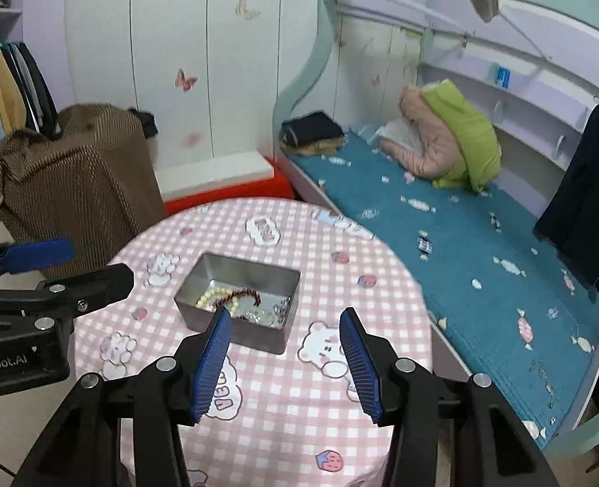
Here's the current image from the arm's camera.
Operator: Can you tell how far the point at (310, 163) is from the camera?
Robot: 53.8 inches
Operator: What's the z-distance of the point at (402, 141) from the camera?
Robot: 54.7 inches
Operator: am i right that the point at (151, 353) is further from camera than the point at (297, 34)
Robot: no
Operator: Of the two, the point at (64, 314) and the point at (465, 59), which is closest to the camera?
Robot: the point at (64, 314)
